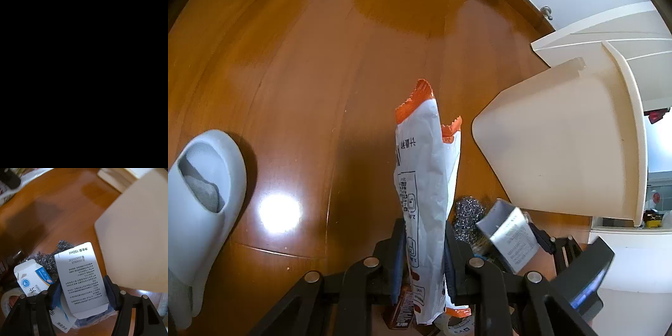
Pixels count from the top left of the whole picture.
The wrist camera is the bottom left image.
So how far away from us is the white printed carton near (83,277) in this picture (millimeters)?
97 millimeters

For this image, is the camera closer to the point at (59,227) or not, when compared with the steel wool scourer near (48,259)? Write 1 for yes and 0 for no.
0

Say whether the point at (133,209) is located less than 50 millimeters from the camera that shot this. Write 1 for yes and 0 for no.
0

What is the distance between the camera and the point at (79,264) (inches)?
4.0 inches

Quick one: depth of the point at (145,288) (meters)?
0.096 meters

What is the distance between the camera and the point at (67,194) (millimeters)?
205 millimeters

